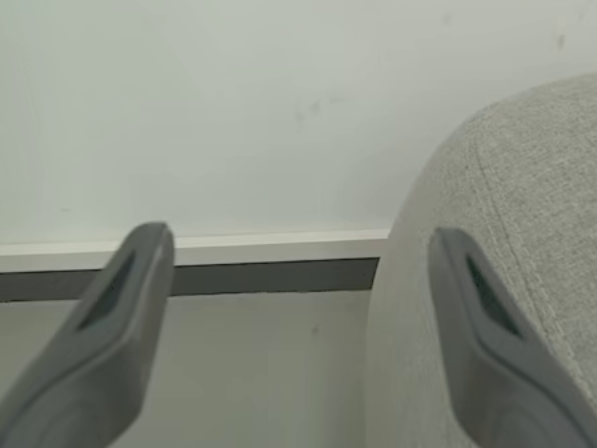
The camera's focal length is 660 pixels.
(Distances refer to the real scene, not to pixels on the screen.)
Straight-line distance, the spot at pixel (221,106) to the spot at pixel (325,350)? 0.244 m.
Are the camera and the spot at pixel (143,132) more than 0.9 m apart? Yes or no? No.
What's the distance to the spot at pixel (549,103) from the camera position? 0.269 m.
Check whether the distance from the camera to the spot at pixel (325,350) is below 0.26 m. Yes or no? No.
